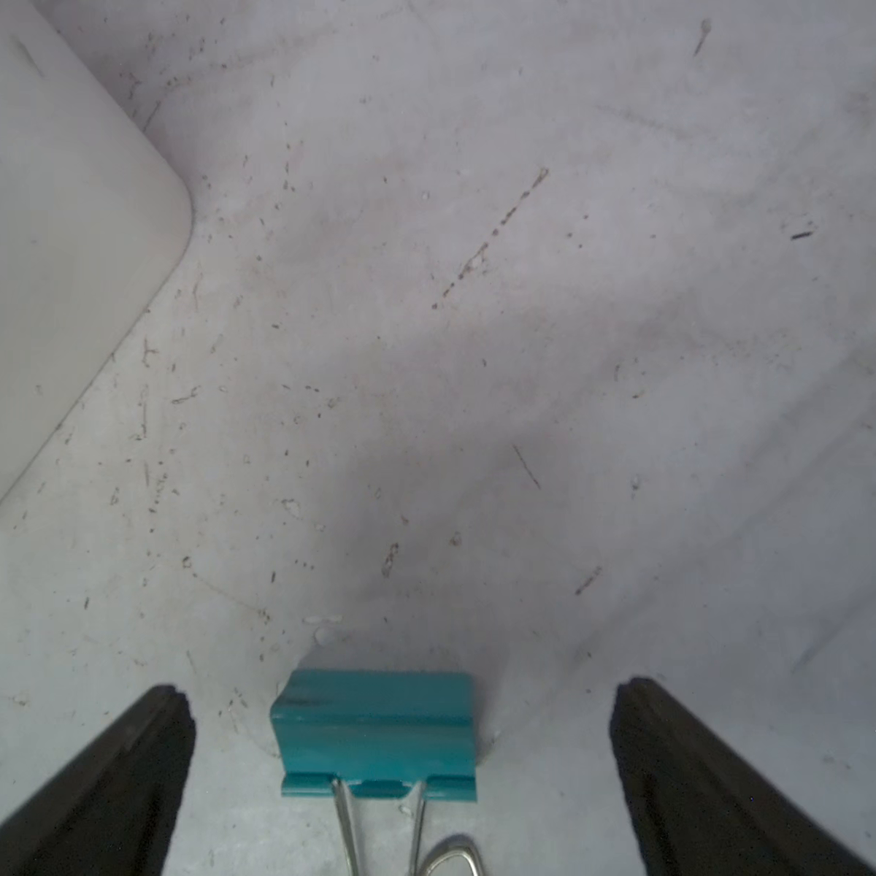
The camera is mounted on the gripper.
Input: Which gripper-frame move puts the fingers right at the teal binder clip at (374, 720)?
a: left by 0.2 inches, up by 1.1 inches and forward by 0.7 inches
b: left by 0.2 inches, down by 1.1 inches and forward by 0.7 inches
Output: b
